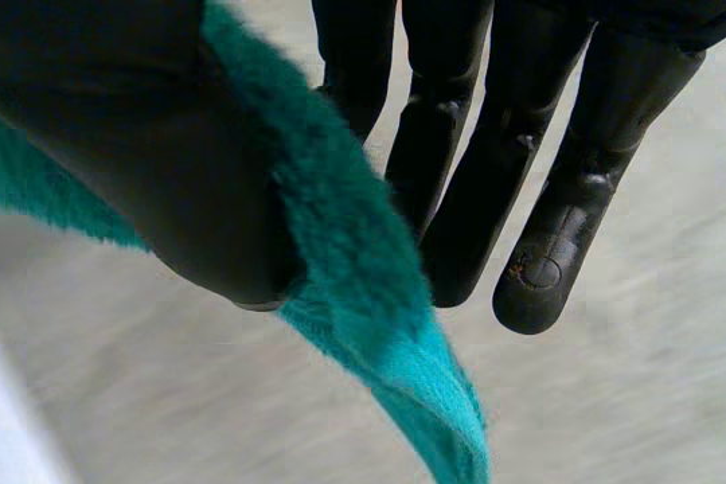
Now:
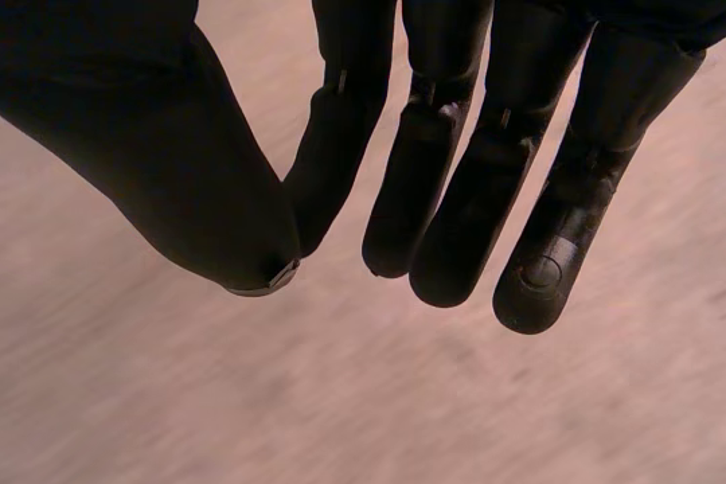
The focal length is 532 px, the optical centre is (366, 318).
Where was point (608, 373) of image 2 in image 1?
[709, 383]
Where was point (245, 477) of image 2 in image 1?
[329, 436]
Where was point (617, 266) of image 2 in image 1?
out of view
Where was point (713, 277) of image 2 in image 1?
out of view
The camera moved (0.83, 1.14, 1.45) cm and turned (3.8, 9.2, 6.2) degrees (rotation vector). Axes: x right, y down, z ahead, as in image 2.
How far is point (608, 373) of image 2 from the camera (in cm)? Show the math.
In image 1: (709, 383)
Lens distortion: small
With the camera's turn undone = (709, 383) rotated by (-3.8, -9.2, -6.2) degrees = (607, 382)
Shift in y = 382 - 373 = 9 px, too small to triangulate
Depth by eye ≈ 57.9 cm
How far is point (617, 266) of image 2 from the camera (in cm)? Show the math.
In image 1: out of view, so can't triangulate
Depth by eye ≈ 60.8 cm
